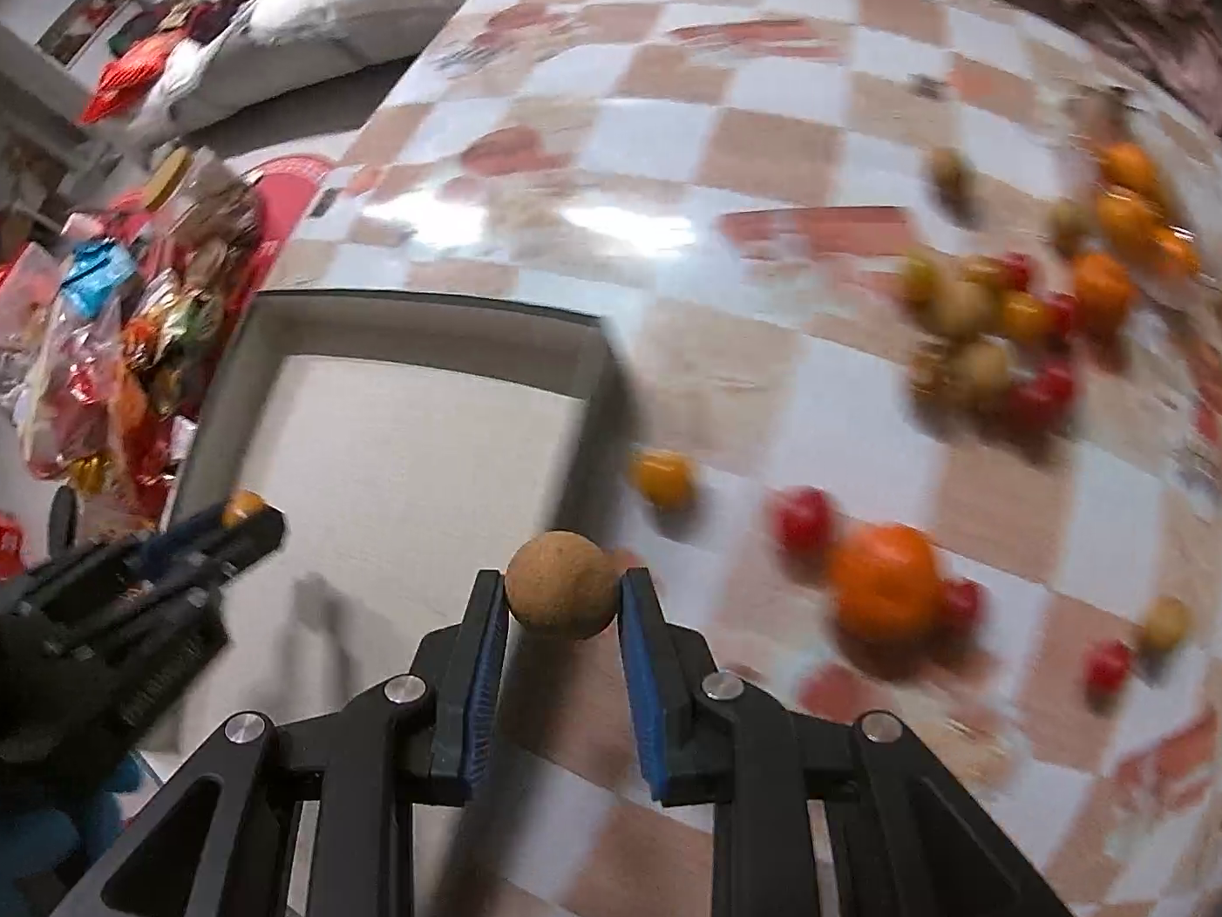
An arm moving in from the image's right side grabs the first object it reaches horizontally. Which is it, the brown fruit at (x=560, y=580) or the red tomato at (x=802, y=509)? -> the red tomato
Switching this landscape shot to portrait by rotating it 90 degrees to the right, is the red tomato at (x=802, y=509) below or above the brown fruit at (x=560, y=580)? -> below
